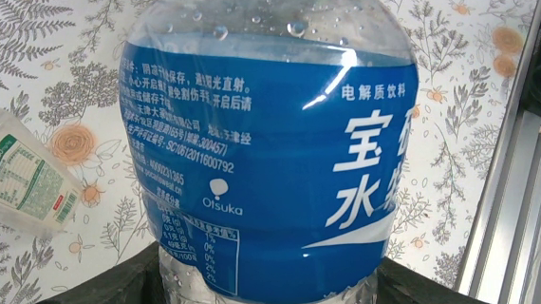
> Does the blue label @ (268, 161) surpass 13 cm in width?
nope
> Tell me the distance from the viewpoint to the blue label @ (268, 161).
The blue label @ (268, 161) sits about 6.3 cm away.
